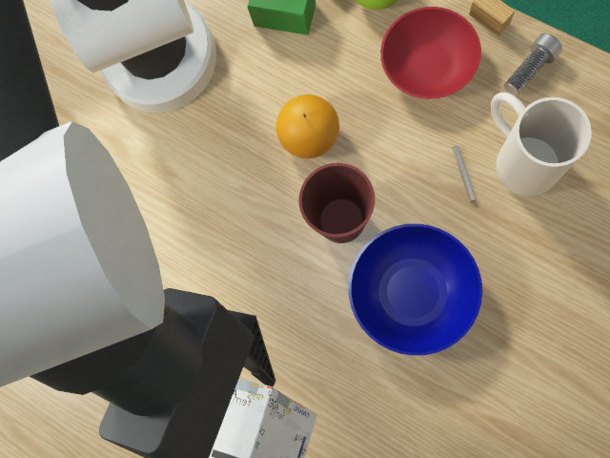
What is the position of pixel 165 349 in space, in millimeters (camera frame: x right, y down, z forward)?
(-78, 68, 396)

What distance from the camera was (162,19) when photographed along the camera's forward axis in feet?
2.256

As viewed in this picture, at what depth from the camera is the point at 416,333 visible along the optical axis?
2.459 feet

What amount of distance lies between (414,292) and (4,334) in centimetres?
53.0

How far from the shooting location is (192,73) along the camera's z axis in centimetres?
80.6

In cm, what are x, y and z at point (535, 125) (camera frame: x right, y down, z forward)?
(24.1, -10.8, 74.6)

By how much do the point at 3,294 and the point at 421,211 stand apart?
56.0 centimetres

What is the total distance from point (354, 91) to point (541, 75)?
21.0 centimetres

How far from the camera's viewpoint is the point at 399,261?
0.772 meters

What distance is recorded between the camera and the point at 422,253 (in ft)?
2.515

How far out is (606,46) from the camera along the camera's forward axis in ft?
4.840

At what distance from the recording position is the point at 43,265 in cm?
28.5

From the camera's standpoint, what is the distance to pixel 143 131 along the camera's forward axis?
836mm

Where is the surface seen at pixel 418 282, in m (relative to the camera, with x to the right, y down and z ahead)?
(0.123, 0.058, 0.765)

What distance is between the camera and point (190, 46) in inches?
32.02

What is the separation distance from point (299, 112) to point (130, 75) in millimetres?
213

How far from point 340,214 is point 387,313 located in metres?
0.121

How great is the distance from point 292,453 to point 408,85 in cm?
43.2
